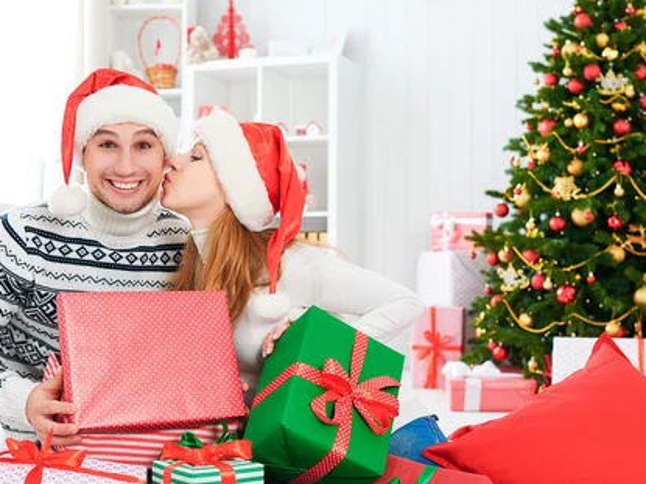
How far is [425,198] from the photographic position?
205 inches

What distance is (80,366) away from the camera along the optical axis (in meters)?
1.41

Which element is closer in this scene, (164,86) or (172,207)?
(172,207)

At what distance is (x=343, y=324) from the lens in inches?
60.9

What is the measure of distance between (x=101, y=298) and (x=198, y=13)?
4359 millimetres

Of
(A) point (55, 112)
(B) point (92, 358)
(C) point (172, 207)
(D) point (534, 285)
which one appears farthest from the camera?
(A) point (55, 112)

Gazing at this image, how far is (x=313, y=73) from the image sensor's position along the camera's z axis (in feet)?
17.1

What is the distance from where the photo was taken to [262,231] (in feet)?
5.98

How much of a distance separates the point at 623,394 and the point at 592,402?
65mm

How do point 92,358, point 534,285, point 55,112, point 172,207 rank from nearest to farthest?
point 92,358, point 172,207, point 534,285, point 55,112

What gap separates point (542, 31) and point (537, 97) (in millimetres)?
1158

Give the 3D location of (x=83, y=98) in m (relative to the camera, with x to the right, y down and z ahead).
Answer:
(-0.46, -0.27, 1.86)

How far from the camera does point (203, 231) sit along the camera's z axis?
5.93ft

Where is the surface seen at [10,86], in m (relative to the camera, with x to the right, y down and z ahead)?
(-1.55, -0.77, 4.83)

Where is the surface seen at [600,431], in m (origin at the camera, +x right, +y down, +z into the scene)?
(0.50, 0.34, 1.77)

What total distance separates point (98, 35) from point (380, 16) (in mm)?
1501

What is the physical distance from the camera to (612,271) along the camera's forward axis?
12.8ft

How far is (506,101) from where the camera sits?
5.08m

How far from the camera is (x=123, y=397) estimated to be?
142 cm

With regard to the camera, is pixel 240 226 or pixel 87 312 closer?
pixel 87 312

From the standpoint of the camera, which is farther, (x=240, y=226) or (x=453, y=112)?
(x=453, y=112)

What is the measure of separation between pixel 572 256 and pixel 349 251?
1.49 m

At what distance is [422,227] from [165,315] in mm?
3805
